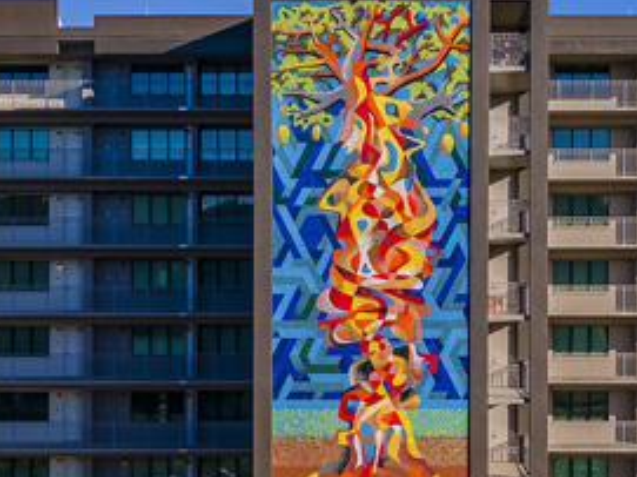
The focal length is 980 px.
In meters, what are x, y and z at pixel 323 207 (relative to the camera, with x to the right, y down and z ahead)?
(0.17, -0.96, 30.96)

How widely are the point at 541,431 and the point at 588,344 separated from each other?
28.8 ft

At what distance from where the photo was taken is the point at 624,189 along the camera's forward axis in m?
38.1

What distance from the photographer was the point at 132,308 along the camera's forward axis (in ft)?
129

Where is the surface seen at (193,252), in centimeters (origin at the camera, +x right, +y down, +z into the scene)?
(-490, 58, 3894)

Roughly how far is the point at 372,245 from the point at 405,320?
2.59 m

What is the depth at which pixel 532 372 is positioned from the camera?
30.8m

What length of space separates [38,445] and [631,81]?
27.6 meters

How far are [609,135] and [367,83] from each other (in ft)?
42.2

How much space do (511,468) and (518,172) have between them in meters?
10.7

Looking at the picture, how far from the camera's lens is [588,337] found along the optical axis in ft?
126

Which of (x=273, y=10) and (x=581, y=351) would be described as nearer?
(x=273, y=10)

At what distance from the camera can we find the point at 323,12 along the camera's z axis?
31.4 m

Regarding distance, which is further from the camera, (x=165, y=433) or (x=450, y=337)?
(x=165, y=433)

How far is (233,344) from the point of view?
39373mm

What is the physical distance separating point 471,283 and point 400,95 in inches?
250

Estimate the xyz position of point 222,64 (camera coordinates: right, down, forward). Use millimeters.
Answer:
(-3845, -6990, 39912)

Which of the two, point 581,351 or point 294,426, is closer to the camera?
point 294,426

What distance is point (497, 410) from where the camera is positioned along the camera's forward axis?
3535 centimetres

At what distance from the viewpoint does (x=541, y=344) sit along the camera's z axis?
101ft

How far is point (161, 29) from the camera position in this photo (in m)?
39.2
